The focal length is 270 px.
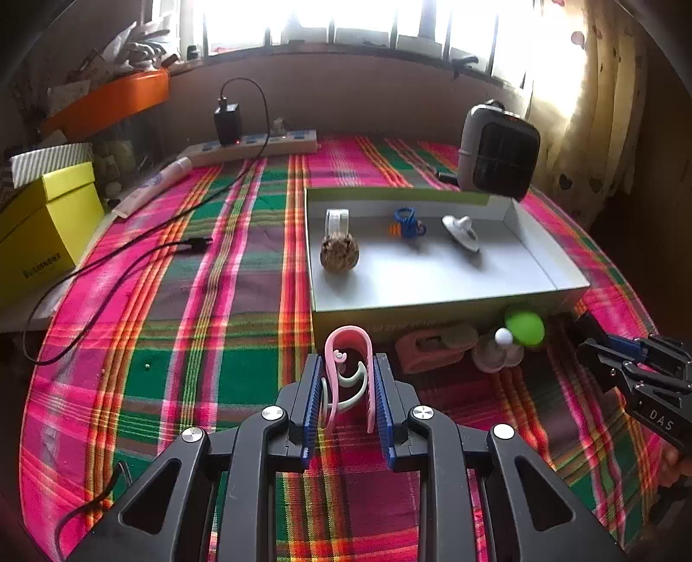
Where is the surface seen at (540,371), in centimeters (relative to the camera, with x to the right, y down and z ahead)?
(14.2, 5.7, 15.1)

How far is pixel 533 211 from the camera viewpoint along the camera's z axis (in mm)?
334

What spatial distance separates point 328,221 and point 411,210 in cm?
8.0

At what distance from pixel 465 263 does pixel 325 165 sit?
0.252 meters

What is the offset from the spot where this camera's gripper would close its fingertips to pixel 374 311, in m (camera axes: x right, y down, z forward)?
(0.015, -0.026, 0.007)

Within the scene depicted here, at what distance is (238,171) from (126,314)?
27.3cm

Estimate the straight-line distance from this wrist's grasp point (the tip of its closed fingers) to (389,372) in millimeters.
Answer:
33

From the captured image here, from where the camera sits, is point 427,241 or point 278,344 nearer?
point 278,344

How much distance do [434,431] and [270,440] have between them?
5.0cm

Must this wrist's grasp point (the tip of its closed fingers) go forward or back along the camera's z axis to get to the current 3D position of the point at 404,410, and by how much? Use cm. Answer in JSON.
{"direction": "back", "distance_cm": 5.0}

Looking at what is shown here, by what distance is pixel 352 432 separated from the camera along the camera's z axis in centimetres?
12.7

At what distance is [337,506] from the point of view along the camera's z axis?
0.327ft

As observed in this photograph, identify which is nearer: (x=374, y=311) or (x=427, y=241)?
(x=374, y=311)

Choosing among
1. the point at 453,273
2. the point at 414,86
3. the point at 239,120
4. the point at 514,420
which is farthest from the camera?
the point at 414,86

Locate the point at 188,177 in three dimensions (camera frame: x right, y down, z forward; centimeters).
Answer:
(-24.9, -18.4, 34.0)

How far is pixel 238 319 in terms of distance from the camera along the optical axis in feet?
0.563

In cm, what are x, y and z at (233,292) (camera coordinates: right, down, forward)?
(-8.4, -0.1, 18.7)

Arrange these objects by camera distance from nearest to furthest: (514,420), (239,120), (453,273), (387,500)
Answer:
1. (387,500)
2. (514,420)
3. (453,273)
4. (239,120)

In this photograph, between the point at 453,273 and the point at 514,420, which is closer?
the point at 514,420

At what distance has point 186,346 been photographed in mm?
154

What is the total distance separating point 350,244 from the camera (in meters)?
0.191

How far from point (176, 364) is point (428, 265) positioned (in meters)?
0.206

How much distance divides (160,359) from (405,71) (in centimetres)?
67.2

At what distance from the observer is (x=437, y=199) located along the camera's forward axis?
0.831ft

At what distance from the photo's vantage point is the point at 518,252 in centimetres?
24.4

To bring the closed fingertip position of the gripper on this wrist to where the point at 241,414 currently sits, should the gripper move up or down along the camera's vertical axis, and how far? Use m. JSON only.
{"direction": "down", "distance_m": 0.032}

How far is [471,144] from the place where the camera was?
0.907 feet
